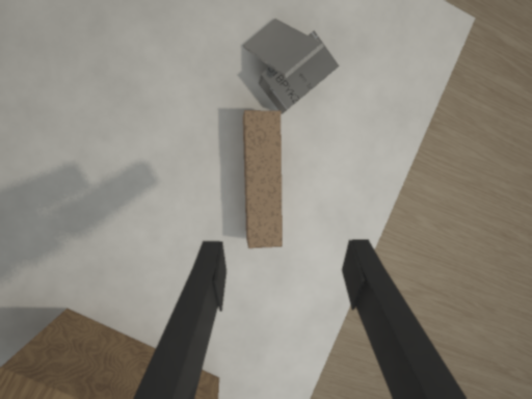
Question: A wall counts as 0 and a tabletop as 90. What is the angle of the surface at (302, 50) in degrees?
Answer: 48

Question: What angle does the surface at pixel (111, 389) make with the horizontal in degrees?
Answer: 90

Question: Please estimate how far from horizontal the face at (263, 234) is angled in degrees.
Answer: 0

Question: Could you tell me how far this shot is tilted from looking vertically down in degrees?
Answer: 10

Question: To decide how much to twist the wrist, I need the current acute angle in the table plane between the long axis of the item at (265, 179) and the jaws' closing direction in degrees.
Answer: 89

